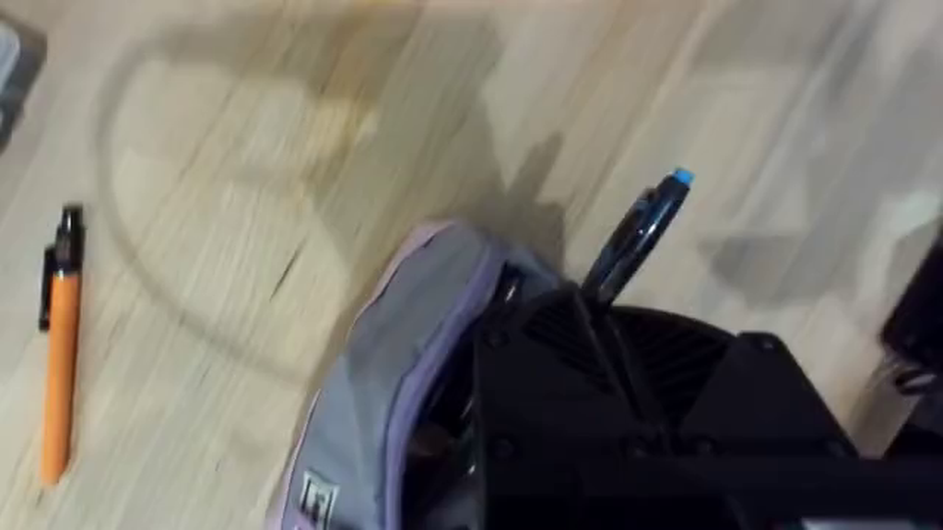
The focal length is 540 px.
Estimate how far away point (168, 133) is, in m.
0.261
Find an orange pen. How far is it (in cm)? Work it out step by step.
Pixel: (61, 362)
Edge pixels: (48, 485), (67, 204)
Apparent size = sqrt((67 - 48)**2 + (485 - 204)**2) = 282 px
True size ~ 14.4 cm
Depth = focal length * true size / apparent size = 540 * 14.4 / 282 = 27.6 cm
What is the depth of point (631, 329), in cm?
16.7
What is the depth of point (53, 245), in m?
0.253
